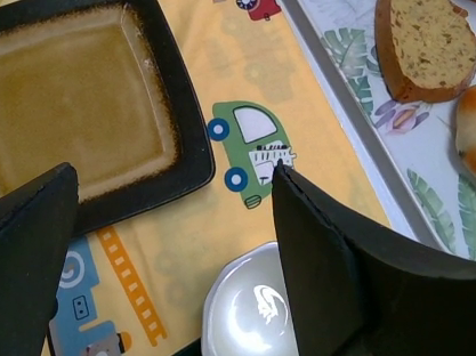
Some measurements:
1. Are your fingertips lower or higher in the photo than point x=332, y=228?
Higher
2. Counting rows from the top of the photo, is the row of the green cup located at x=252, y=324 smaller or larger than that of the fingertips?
Larger
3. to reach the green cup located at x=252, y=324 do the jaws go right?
Yes
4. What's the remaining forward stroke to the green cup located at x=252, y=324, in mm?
5
